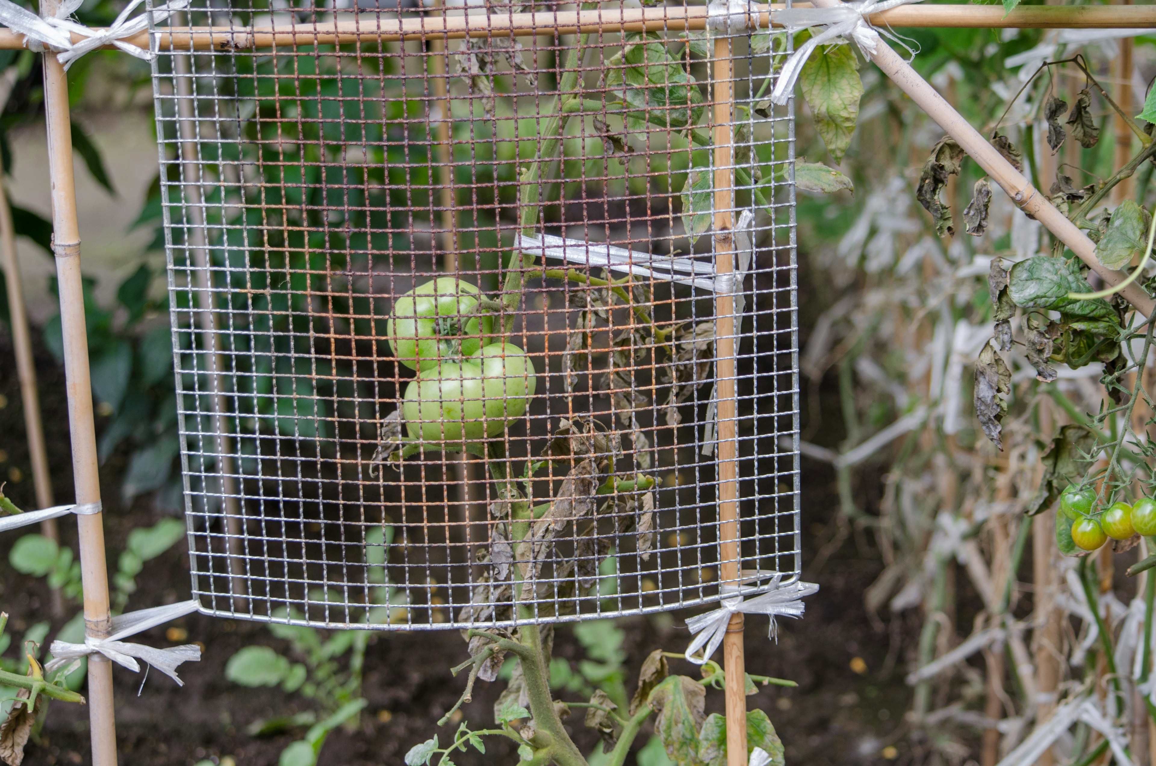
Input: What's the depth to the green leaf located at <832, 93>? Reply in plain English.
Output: The depth of the green leaf located at <832, 93> is 72.1 centimetres.
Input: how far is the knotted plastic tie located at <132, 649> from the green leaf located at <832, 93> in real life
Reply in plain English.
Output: The 3D distance between the green leaf located at <832, 93> and the knotted plastic tie located at <132, 649> comes to 47.5 centimetres.
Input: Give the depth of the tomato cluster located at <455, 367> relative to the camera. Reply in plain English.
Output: Measured from the camera, the tomato cluster located at <455, 367> is 72.6 centimetres away.
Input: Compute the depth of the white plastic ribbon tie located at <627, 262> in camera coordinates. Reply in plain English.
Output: Looking through the camera, the white plastic ribbon tie located at <627, 262> is about 73.4 centimetres away.
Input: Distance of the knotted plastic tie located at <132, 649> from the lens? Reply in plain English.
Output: The knotted plastic tie located at <132, 649> has a depth from the camera of 75.1 centimetres.
